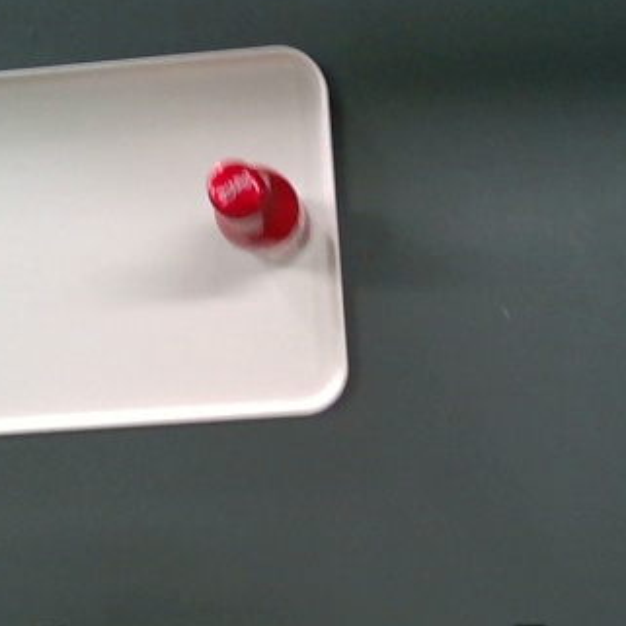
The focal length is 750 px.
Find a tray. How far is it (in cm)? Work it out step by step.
Location: (43, 281)
Edge pixels: (71, 67), (104, 426)
Apparent size = sqrt((104 - 71)**2 + (426 - 67)**2) = 361 px
Physical size ~ 27.0 cm
Distance from the camera = focal length * physical size / apparent size = 750 * 27.0 / 361 = 56.1 cm
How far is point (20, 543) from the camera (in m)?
0.59
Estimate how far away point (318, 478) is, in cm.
57.7
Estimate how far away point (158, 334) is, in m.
0.57
